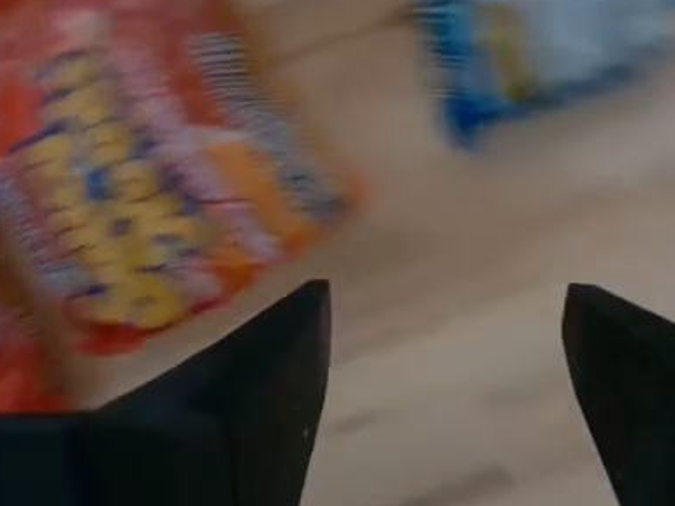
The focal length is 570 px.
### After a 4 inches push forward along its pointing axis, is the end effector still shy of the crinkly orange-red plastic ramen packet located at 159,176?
no

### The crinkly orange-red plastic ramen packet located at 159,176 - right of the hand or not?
no

